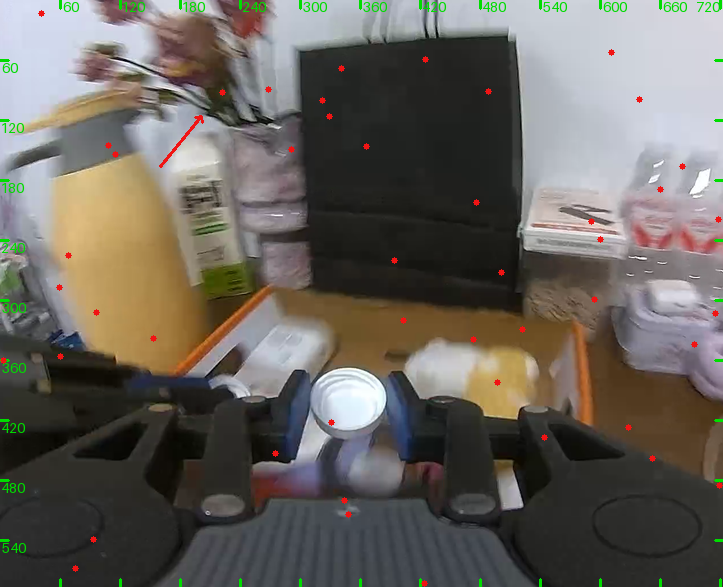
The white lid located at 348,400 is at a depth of 136 millimeters.
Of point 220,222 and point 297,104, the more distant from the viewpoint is point 220,222.
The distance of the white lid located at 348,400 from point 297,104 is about 412 millimeters.
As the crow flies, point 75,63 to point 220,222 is 695 millimeters.
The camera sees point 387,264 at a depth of 502 millimeters.
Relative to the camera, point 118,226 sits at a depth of 329 millimeters.
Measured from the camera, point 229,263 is 578 millimeters away.
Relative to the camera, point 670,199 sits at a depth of 385 millimeters.
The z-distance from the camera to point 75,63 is 744 millimeters.
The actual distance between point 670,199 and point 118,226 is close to 568 millimeters.
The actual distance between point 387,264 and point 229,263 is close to 227 millimeters.
